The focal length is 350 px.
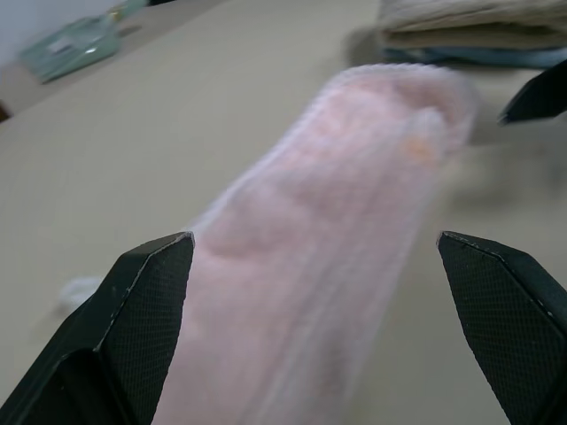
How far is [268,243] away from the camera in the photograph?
0.619 feet

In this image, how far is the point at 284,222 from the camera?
197mm

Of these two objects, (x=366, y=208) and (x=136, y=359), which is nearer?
(x=136, y=359)

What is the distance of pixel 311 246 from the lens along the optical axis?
183mm

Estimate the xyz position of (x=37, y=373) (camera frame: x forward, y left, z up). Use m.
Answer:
(0.053, 0.037, -0.024)

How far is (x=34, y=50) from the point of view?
0.521 m

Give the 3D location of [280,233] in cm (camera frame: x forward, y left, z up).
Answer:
(19.3, 0.2, -1.1)

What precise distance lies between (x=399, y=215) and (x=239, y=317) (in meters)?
0.098

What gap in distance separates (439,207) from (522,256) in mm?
120

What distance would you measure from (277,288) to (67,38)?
0.549 metres

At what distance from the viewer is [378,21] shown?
29.9 cm

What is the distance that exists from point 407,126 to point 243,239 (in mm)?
127

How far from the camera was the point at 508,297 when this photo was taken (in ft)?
0.228

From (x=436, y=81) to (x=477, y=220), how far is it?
0.345 ft

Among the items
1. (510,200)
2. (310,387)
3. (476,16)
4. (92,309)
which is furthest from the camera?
(476,16)

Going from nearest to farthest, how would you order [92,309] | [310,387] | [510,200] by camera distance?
[92,309] < [310,387] < [510,200]

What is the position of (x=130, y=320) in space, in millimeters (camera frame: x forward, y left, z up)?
(63, 28, -19)

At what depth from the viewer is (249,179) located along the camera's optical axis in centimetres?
22.6

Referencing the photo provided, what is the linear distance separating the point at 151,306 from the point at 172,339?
16mm

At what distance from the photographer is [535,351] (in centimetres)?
6.2

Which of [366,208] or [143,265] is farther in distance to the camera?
[366,208]

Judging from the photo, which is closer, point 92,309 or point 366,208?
point 92,309

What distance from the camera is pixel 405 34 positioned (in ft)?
0.985
